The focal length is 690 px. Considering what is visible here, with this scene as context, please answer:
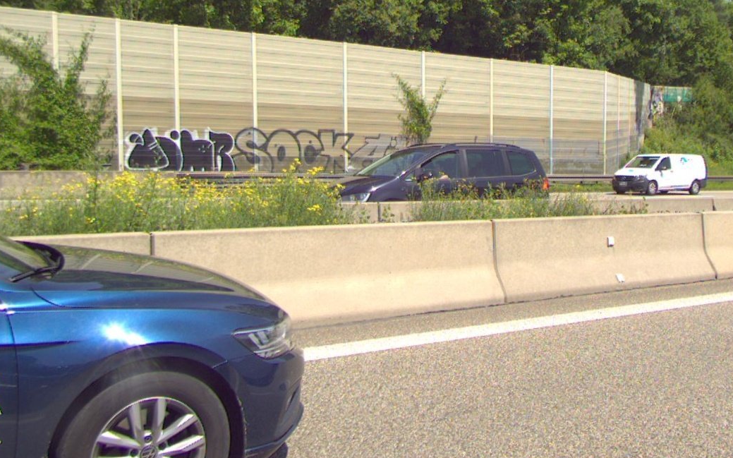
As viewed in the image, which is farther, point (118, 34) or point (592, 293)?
point (118, 34)

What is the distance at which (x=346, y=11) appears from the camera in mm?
30487

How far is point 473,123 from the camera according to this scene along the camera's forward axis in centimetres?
3240

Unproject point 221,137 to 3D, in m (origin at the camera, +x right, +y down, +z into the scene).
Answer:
(-5.50, -3.34, 26.21)

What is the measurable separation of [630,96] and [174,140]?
107 feet

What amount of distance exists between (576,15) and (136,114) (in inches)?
1064

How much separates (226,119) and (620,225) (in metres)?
20.1

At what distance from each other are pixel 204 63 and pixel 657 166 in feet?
67.9

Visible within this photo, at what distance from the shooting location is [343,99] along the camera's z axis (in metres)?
28.7

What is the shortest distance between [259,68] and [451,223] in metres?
21.0

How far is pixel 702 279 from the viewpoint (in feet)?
28.2

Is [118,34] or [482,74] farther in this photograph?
[482,74]

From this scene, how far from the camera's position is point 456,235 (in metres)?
7.16

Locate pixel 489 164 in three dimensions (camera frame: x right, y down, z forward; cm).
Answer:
(237, -120, 1330)

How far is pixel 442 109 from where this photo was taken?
31.3 metres

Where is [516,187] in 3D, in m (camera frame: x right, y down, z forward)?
(2.00, -0.53, 9.18)

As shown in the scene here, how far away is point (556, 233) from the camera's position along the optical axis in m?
7.83

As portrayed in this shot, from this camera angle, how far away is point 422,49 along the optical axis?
30395mm

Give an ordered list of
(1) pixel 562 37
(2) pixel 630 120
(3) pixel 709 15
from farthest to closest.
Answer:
(3) pixel 709 15 → (2) pixel 630 120 → (1) pixel 562 37

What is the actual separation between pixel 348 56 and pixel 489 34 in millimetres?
11224

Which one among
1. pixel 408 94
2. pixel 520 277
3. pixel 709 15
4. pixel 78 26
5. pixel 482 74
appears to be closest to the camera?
pixel 520 277

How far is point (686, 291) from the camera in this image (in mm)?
7725
